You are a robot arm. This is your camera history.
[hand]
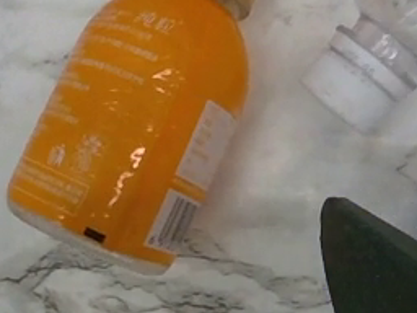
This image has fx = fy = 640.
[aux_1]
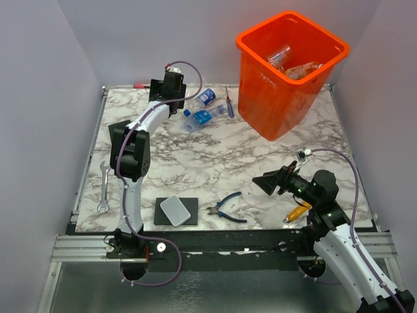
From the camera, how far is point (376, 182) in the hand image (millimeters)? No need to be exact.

237mm

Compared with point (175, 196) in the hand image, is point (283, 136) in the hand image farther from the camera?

yes

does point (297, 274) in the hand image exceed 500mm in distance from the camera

no

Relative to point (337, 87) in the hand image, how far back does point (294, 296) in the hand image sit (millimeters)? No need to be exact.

35mm

